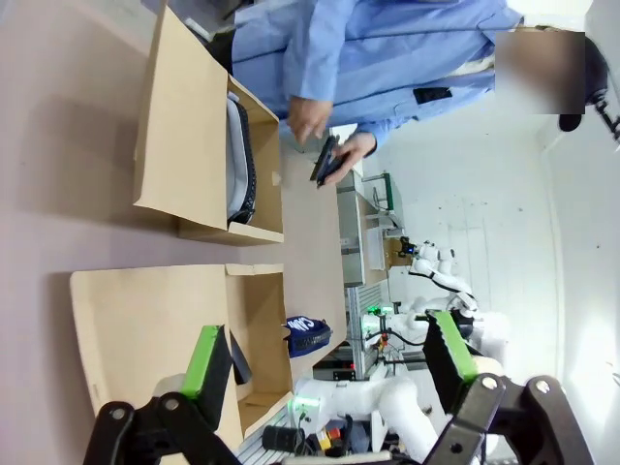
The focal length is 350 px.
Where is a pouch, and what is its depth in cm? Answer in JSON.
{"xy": [308, 334], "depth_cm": 76.1}
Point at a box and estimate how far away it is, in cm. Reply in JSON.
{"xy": [146, 330], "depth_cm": 32.6}
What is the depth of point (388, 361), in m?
2.61
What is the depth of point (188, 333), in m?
0.37
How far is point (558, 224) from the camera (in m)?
3.08
